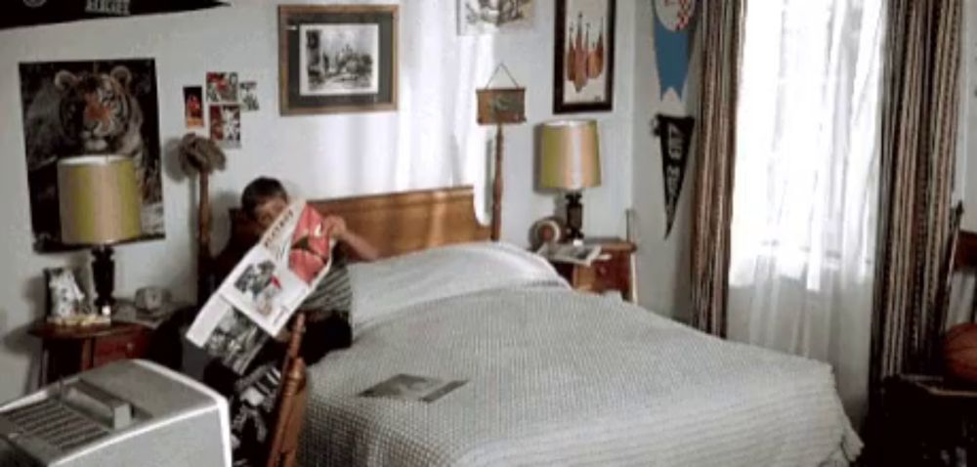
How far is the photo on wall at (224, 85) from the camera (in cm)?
436.3
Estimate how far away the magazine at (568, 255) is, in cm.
511.7
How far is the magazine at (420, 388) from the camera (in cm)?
343.6
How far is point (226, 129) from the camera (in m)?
4.398
